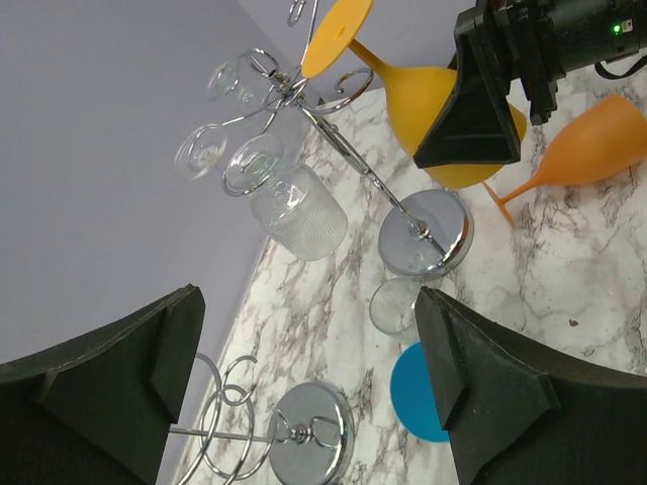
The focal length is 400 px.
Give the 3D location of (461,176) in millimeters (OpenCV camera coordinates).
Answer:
(114, -60, 335)

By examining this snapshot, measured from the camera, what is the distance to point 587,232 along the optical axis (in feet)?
1.534

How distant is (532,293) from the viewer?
476 millimetres

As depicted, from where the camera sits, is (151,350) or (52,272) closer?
(151,350)

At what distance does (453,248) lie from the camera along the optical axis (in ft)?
1.804

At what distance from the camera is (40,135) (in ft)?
1.796

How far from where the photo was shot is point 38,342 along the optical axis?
53.0 cm

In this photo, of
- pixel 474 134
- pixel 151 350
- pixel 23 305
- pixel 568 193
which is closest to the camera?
pixel 151 350

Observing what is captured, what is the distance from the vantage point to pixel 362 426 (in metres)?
0.532

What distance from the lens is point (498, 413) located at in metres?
0.081

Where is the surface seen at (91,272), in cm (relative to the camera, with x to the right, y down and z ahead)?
(-36.1, 3.8, 60.2)

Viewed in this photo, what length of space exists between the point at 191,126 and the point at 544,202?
0.591 meters

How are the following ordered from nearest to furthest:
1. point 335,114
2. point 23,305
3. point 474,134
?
point 474,134 < point 23,305 < point 335,114

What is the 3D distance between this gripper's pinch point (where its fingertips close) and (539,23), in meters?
0.215

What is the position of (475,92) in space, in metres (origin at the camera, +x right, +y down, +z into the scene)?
(0.093, -0.097, 0.246)

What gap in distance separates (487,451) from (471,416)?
10 mm

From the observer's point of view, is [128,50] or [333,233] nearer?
[333,233]

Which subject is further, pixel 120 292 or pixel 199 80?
pixel 199 80

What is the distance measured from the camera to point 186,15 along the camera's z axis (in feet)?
2.305

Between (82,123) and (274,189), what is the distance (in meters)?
0.433

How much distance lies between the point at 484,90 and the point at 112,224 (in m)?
0.584

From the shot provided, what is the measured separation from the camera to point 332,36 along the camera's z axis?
0.279 m

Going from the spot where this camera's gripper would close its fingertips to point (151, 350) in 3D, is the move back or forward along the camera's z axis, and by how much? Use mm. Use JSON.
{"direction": "back", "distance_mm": 44}

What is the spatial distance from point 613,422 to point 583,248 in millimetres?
492

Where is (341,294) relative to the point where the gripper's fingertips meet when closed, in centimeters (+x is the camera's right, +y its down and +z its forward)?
(3.0, 5.9, 50.5)

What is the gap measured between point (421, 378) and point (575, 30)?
27.7 cm

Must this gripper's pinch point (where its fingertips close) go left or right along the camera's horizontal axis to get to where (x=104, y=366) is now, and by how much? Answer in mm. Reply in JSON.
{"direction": "left", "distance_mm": 40}
